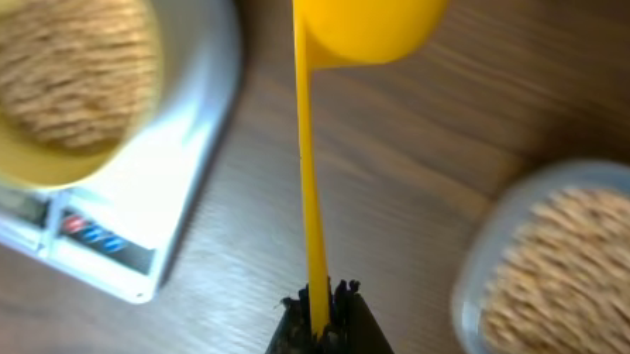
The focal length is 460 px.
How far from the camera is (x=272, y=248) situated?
0.296 meters

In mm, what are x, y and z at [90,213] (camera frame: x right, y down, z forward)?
(-139, 23, 283)

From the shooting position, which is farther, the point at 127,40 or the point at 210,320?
the point at 210,320

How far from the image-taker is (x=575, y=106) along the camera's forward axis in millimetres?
257

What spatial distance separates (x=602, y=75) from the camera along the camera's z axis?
252 mm

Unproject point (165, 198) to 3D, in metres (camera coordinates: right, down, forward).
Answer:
(-0.089, 0.013, 0.272)

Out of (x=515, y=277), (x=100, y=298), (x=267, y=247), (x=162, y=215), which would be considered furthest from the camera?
(x=100, y=298)

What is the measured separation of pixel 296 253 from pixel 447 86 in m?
0.137

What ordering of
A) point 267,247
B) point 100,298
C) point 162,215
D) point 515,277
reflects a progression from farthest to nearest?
point 100,298, point 267,247, point 162,215, point 515,277

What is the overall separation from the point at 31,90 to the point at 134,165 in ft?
0.211

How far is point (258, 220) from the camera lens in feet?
0.961

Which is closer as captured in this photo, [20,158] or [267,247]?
[20,158]

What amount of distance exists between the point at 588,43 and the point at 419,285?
0.559 ft

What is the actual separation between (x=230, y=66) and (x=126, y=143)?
0.080m

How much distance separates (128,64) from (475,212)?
8.36 inches

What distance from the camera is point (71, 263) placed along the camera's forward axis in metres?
0.297

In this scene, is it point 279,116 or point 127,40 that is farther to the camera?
point 279,116

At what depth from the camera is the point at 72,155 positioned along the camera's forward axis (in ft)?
0.782

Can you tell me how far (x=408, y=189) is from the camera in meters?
0.278

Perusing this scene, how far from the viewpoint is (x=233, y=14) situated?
0.262 m

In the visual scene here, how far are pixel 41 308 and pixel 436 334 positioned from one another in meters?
0.276

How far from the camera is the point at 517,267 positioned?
213 millimetres

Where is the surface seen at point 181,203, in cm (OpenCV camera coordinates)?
(-8.0, 1.6, 27.2)
